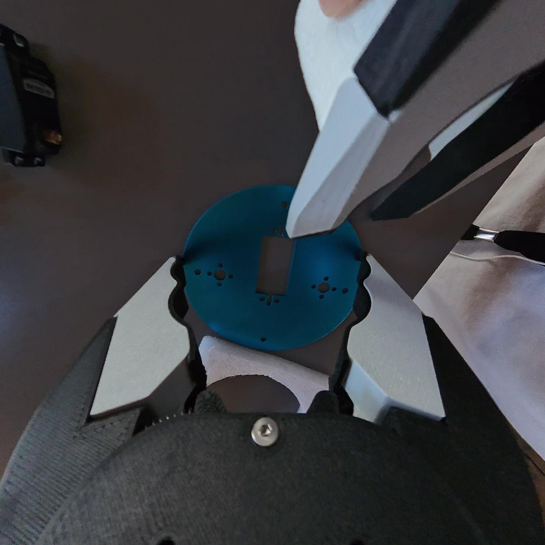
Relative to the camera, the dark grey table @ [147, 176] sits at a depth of 0.128 m.
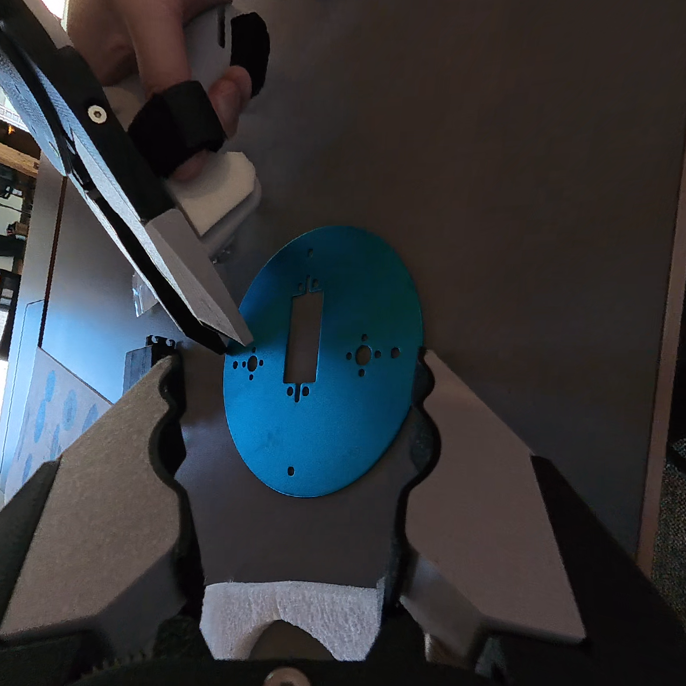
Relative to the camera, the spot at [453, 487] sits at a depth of 0.082 m.
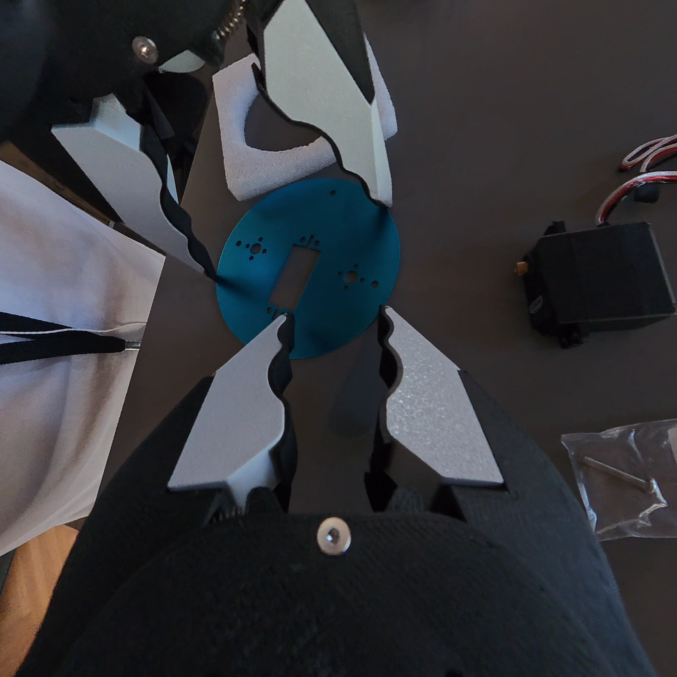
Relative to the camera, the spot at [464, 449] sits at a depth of 0.069 m.
